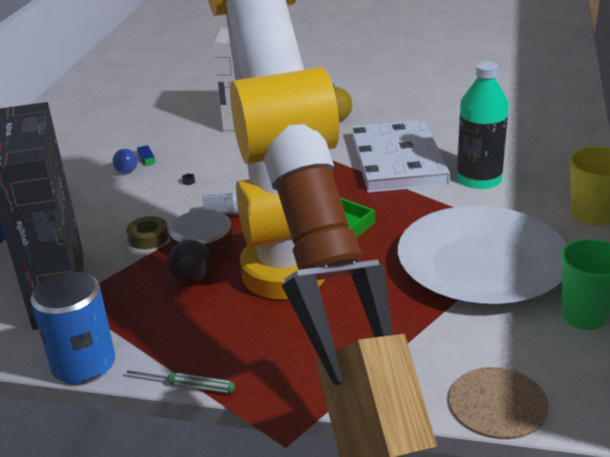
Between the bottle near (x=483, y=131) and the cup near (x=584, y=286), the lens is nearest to the cup.
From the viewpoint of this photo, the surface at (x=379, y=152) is 133.9 cm away.
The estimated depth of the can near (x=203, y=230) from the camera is 115.3 cm.
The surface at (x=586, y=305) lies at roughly 97.4 cm from the camera.
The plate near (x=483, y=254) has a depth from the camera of 112.7 cm.
